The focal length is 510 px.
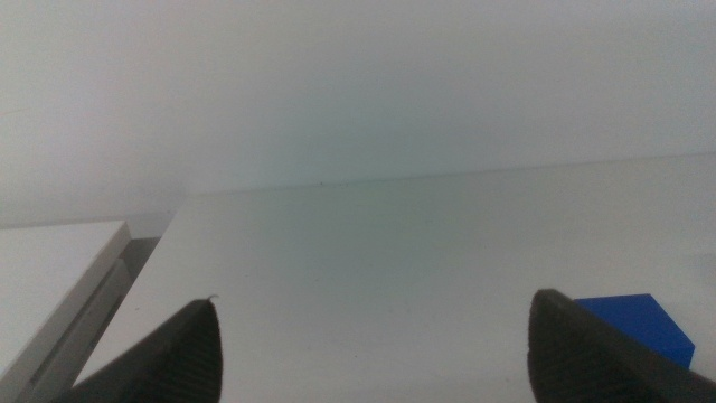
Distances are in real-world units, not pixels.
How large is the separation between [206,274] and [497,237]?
0.280 m

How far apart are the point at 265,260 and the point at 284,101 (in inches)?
8.02

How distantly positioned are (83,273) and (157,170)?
183 millimetres

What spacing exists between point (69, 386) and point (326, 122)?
1.208 feet

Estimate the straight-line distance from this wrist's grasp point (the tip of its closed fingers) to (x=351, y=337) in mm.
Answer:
272

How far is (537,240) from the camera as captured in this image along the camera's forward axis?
486 mm

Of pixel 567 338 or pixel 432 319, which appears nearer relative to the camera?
pixel 567 338

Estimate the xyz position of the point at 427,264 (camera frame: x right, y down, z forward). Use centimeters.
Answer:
(5.9, 5.5, 46.1)

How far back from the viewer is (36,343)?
1.307ft

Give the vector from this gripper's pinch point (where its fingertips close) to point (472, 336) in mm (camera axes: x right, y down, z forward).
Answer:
(76, 68, 253)

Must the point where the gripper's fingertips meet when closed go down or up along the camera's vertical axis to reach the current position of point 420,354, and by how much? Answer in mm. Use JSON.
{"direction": "down", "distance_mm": 78}

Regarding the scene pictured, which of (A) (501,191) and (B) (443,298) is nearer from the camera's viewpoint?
(B) (443,298)

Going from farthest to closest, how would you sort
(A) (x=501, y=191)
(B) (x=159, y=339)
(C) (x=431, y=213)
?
(A) (x=501, y=191)
(C) (x=431, y=213)
(B) (x=159, y=339)

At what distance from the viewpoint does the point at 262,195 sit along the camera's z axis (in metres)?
0.625

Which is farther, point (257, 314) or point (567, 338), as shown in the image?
point (257, 314)

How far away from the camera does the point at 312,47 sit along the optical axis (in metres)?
0.568

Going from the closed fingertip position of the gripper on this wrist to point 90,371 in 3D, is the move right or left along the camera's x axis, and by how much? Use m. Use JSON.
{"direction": "left", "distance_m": 0.204}

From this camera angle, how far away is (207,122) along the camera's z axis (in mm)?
602

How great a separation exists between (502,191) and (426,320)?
0.807 feet

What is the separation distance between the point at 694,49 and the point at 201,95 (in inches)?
22.43

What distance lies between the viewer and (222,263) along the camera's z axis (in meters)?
0.491

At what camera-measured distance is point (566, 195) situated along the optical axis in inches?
22.21

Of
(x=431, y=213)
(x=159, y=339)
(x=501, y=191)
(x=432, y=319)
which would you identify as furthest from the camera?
(x=501, y=191)

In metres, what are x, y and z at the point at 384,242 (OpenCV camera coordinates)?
(0.021, 0.038, 0.502)

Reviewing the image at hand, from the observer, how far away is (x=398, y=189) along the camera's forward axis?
2.004ft

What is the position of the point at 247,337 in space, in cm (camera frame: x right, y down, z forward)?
(-8.9, 10.3, 39.0)

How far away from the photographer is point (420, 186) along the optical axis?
613 millimetres
